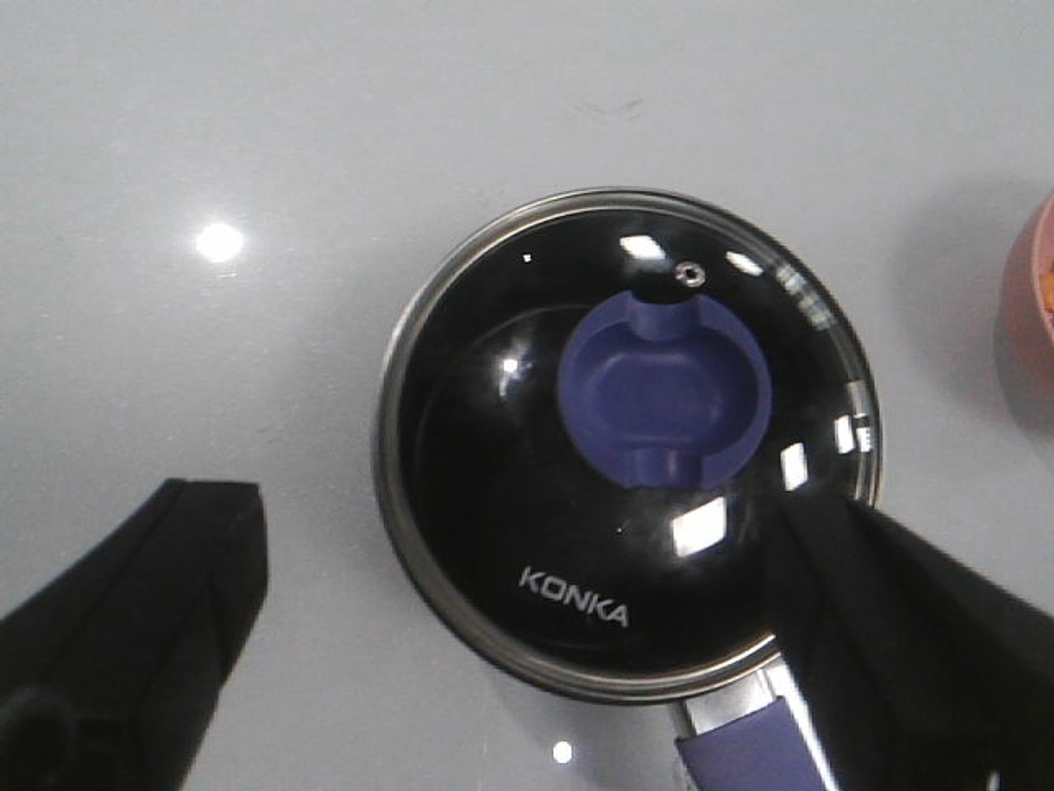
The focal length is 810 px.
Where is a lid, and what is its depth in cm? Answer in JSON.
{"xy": [605, 328], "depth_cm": 23.3}
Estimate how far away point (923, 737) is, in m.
0.070
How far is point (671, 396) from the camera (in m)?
0.232
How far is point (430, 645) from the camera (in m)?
0.336
